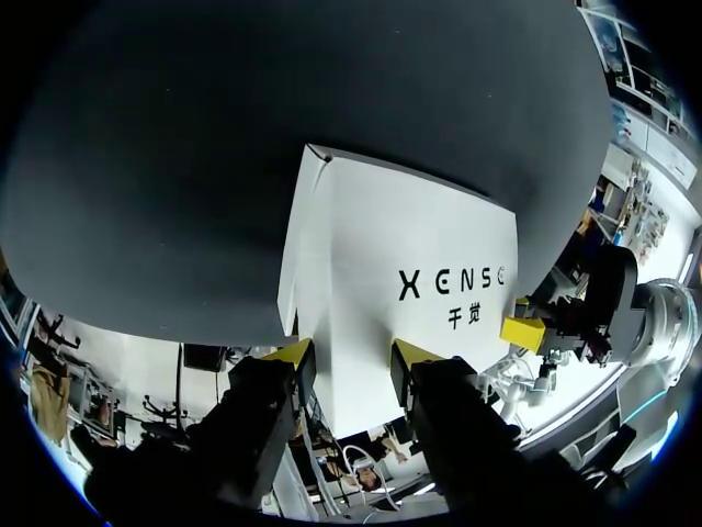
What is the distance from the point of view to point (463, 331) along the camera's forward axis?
15.9 centimetres

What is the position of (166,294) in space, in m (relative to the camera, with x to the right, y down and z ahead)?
(-0.166, 0.032, 0.155)

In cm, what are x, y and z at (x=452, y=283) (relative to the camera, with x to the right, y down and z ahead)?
(6.8, 1.7, 14.8)

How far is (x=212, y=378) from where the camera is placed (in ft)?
5.776

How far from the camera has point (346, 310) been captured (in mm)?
112

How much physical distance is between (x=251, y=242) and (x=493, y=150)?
230 mm

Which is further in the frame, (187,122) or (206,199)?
(206,199)

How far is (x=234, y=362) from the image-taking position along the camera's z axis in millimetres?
1015

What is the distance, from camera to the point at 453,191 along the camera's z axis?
14.2 cm

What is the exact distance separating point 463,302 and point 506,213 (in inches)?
4.05

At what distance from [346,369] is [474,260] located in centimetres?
12.0

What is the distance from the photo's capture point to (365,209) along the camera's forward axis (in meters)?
0.113

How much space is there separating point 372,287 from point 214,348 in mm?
1009

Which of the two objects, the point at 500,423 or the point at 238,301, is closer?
the point at 500,423

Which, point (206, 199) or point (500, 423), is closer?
point (500, 423)

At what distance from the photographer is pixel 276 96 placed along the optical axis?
0.347 ft

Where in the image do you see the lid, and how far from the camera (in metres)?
(406, 276), 0.128 metres

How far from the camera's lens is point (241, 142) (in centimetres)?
11.6
